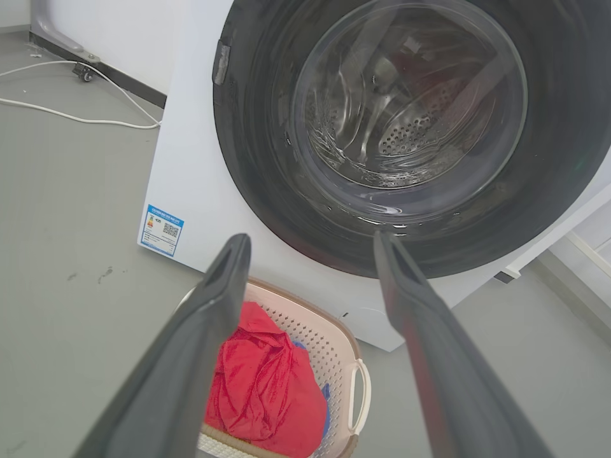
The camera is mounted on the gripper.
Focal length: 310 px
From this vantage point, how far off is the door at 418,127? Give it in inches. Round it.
17 inches.
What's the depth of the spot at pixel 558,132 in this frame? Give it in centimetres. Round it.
35 centimetres.
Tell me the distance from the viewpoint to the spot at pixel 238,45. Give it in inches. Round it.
14 inches.
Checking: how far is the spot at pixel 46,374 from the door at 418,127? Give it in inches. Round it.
26 inches.
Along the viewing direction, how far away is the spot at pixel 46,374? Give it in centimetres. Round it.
46 centimetres.
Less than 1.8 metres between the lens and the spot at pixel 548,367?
Yes.
